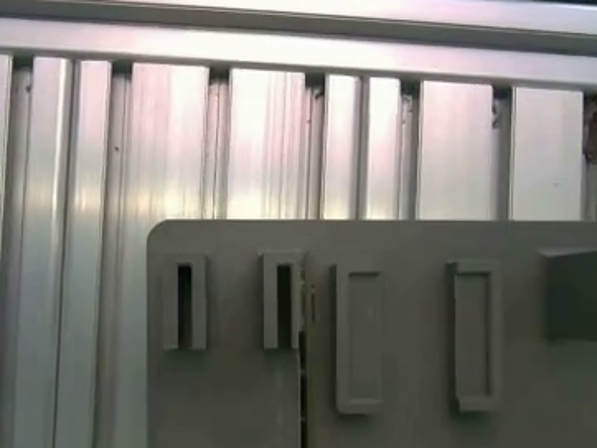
How far away does point (368, 28) sit from the point where this was shot (m)? 0.284 m
Point (104, 442) is how far from the camera (m)? 0.252 m
Determine whether point (302, 305) is positioned at a distance of less than 0.38 m from the camera. Return a boolean. true
Quick check: how far is point (391, 2) from point (10, 374) (m)? 0.218 m
i need the depth for point (391, 2)
(in m) 0.282 m
Need depth of point (408, 368) from the camera. (in m) 0.258 m
From this vantage point, how far off is point (525, 140) (m)? 0.283 m
